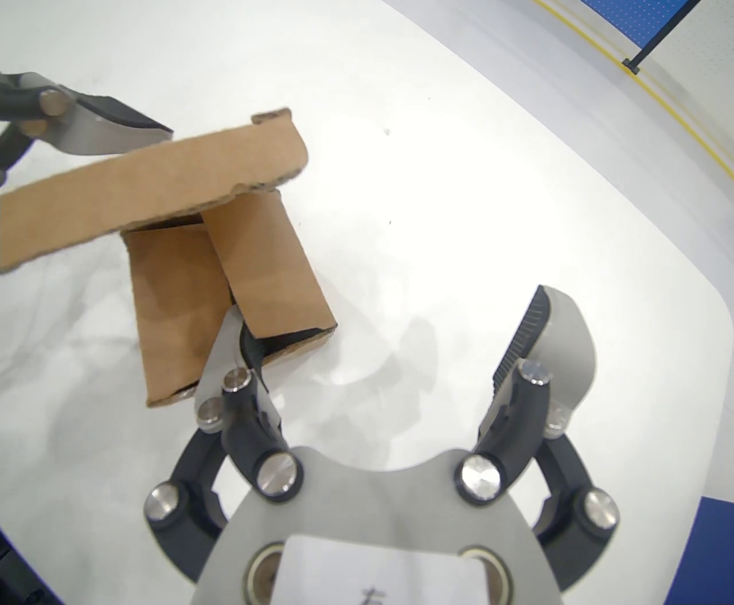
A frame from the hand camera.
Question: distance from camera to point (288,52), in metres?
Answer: around 0.28 m

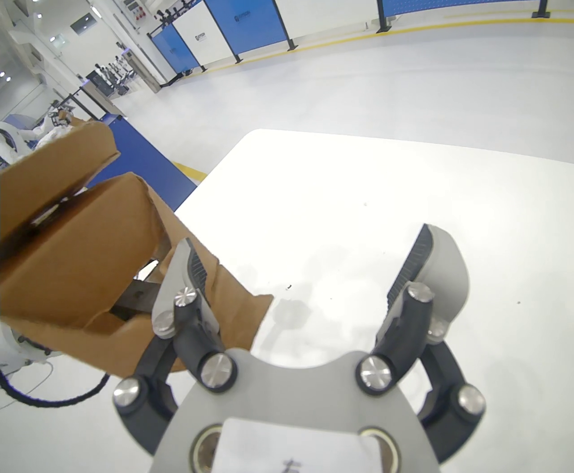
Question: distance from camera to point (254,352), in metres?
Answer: around 0.33 m

